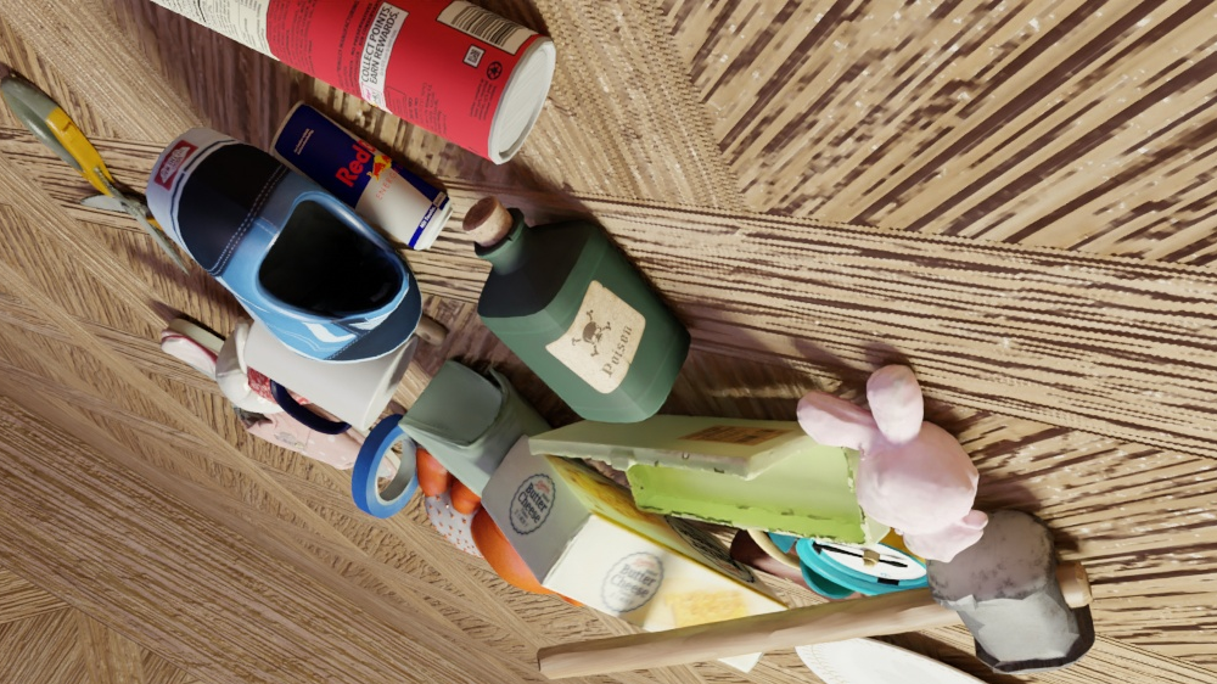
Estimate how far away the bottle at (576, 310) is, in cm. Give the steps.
Edges: (471, 207), (665, 401)
Physical span parallel to the image plane ≈ 13.4 cm
Apparent span = √((665 − 471)² + (401 − 207)²) = 274 px
Focal length ≈ 1120 px
Depth = focal length × physical span ÷ apparent span = 1120 × 13.4 ÷ 274 = 54.8 cm
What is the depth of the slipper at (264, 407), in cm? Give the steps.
Edges: (176, 317), (353, 466)
Physical span parallel to the image plane ≈ 23.2 cm
Apparent span = √((353 − 176)² + (466 − 317)²) = 231 px
Depth = focal length × physical span ÷ apparent span = 1120 × 23.2 ÷ 231 = 112.5 cm
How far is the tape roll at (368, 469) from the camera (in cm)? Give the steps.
Edges: (386, 417), (386, 518)
Physical span parallel to the image plane ≈ 9.0 cm
Apparent span = 518 − 417 = 101 px
Depth = focal length × physical span ÷ apparent span = 1120 × 9.0 ÷ 101 = 99.8 cm
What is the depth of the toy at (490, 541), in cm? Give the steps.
Edges: (418, 450), (574, 605)
Physical span parallel to the image plane ≈ 19.2 cm
Apparent span = √((574 − 418)² + (605 − 450)²) = 220 px
Depth = focal length × physical span ÷ apparent span = 1120 × 19.2 ÷ 220 = 97.7 cm
